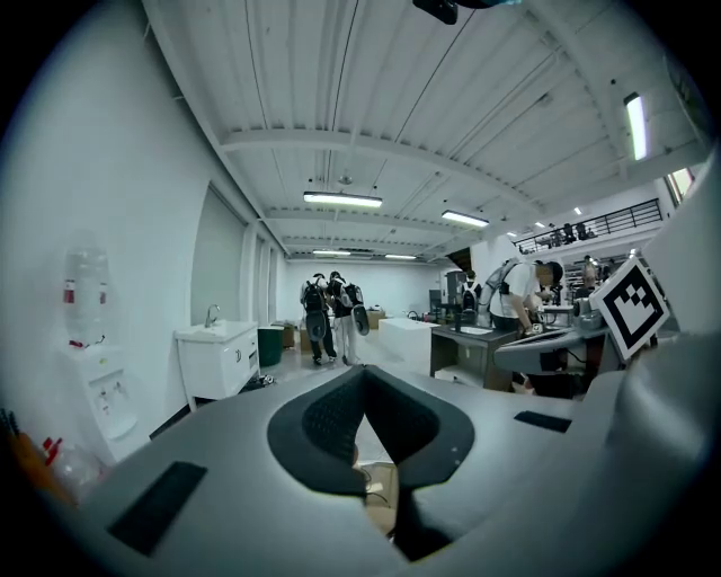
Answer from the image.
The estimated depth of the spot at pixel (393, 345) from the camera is 3.42 m.
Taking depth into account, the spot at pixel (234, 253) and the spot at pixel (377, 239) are 3.67 m apart.
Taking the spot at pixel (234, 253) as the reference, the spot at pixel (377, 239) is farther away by 2.41 m.
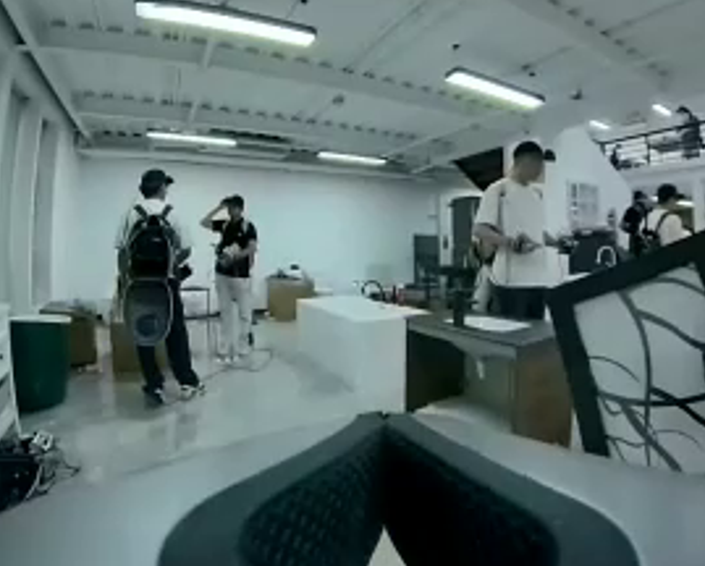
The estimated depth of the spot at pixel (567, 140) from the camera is 4.31 m.
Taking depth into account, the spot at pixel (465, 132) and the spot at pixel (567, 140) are 1.33 m apart.
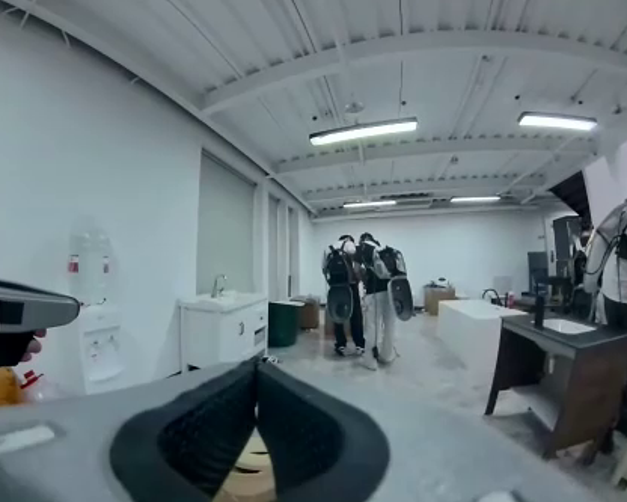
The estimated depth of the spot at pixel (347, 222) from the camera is 5.74 m.
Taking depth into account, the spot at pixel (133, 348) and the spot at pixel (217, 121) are 2.45 m apart.
